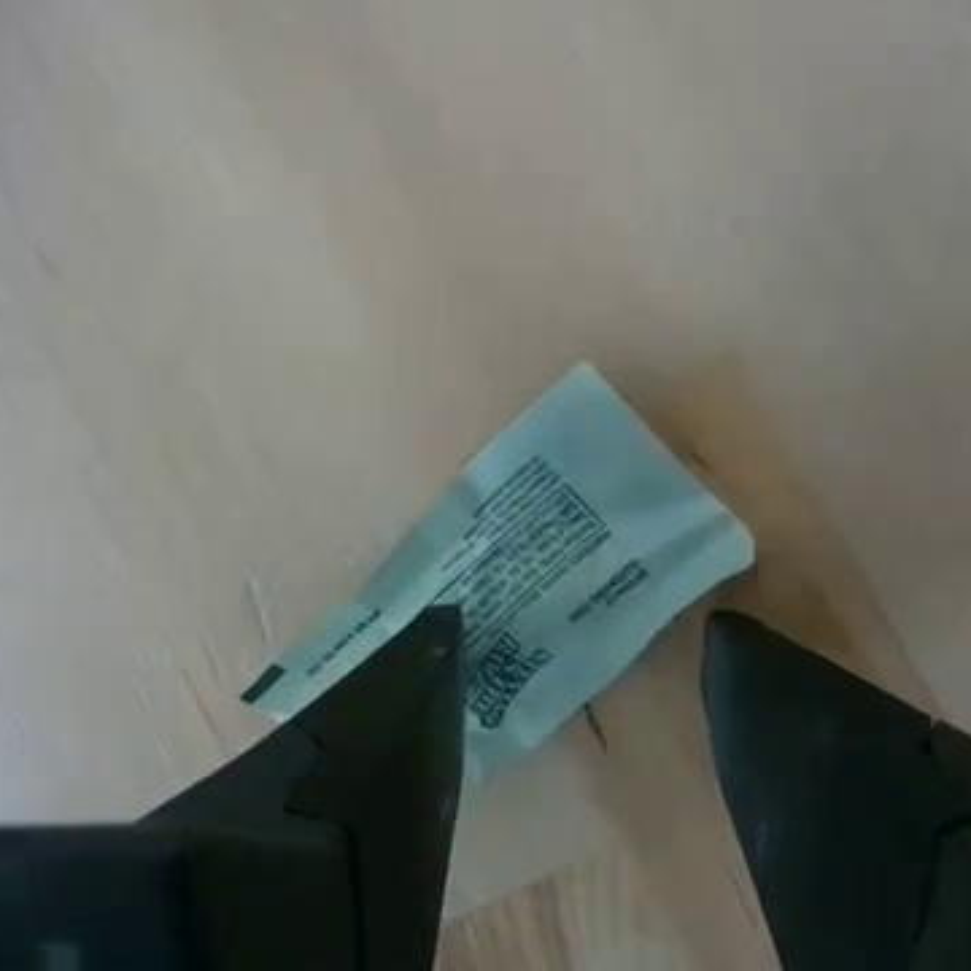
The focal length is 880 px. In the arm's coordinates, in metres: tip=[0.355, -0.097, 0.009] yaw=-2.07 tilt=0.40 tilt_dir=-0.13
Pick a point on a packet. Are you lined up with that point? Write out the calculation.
Packet: at (513, 573)
Spot straight below the gripper: (587, 645)
Offset right in the picture ≈ -0.010 m
Offset up in the picture ≈ 0.009 m
Picture right, in the arm's axes = (cos(yaw), sin(yaw)) = (cos(-2.07), sin(-2.07)) = (-0.479, -0.878)
Picture up, in the arm's axes = (-sin(yaw), cos(yaw)) = (0.878, -0.479)
Move = offset right × picture right + offset up × picture up = -0.010 × (-0.479, -0.878) + 0.009 × (0.878, -0.479) = (0.013, 0.004) m
Target = tip + move = (0.355, -0.097) + (0.013, 0.004) = (0.368, -0.093) m
Length of the move = √(0.013² + 0.004²) = 0.014 m
Lined up (within 0.02 m)? 0.014 < 0.02, so yes
